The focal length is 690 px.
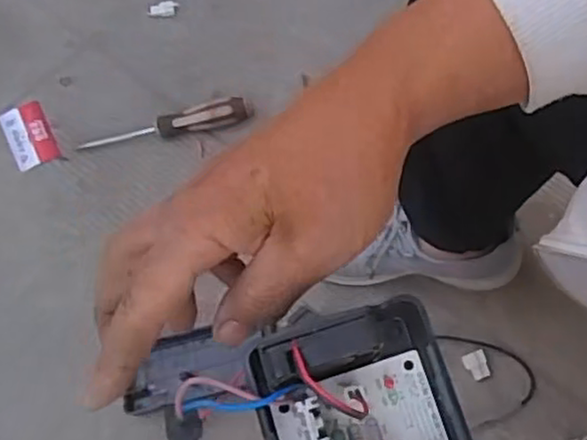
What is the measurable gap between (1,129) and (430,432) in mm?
781

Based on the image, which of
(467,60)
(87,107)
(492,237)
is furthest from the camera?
(87,107)

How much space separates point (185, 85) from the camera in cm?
89.8

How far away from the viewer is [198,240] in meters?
0.255

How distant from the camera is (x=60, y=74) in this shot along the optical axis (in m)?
0.933

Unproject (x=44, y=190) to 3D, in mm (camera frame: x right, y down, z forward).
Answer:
(-286, -35, 864)

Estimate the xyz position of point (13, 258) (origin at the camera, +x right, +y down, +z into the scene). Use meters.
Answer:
(-0.309, 0.042, 0.834)

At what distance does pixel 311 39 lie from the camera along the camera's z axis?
2.993 ft

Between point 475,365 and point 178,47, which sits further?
point 178,47

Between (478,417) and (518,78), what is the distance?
0.497 m

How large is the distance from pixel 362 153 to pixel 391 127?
0.015m

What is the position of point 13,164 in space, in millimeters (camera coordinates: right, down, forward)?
(-327, -67, 880)

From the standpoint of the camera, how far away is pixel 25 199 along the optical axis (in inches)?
33.95

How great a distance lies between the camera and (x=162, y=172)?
0.853m

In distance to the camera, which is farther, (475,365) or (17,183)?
(17,183)

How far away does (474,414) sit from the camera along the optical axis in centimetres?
68.5

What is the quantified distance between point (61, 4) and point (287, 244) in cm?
84.6

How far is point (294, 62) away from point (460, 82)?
65.9 cm

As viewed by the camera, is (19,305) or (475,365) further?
(19,305)

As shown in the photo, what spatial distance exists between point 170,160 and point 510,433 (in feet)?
1.618

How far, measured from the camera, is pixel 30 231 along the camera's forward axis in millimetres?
846

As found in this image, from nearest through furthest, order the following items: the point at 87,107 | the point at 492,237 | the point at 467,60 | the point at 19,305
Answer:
the point at 467,60 < the point at 492,237 < the point at 19,305 < the point at 87,107

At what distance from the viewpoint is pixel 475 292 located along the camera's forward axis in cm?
73.5
